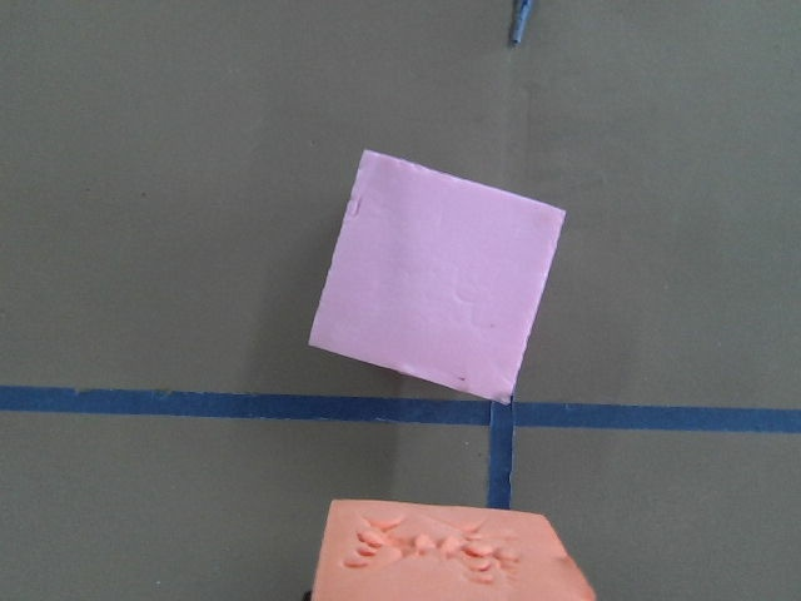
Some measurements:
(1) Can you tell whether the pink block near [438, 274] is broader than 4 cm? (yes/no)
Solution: Yes
